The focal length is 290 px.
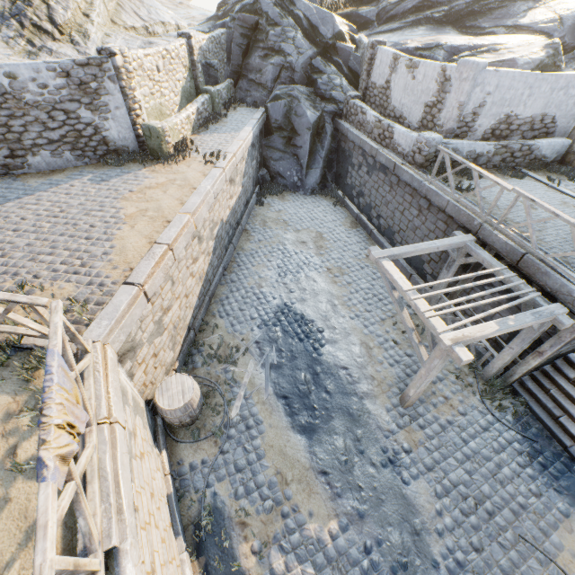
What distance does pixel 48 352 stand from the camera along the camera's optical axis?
362 centimetres

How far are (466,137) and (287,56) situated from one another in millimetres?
10083

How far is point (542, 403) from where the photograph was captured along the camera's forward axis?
772cm

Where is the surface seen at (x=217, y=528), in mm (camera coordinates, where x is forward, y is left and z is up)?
(5918, 1433, -4966)

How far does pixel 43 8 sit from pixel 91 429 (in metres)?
18.7

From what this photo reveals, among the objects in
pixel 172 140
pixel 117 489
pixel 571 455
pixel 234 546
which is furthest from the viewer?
pixel 172 140

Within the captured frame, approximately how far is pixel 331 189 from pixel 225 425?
527 inches

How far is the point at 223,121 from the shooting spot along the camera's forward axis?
1440 cm

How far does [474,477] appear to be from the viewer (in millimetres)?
6695

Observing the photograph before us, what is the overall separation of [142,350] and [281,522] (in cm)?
471

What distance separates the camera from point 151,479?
529 cm

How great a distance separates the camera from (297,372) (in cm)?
845

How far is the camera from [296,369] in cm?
851

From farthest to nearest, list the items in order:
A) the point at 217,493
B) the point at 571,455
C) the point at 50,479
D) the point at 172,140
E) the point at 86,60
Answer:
the point at 172,140 → the point at 86,60 → the point at 571,455 → the point at 217,493 → the point at 50,479

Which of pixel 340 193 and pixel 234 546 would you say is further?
pixel 340 193

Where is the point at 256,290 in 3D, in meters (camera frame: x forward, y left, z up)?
(10.76, 1.16, -0.12)

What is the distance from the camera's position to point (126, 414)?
512 cm

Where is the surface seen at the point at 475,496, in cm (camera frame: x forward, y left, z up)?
(644, -421, -468)

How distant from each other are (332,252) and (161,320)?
25.7 ft

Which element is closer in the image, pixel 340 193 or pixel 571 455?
pixel 571 455

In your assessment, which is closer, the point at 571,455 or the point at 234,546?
the point at 234,546

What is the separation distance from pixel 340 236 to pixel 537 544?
11.0 m

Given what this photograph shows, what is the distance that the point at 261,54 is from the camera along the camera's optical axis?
15.5 m
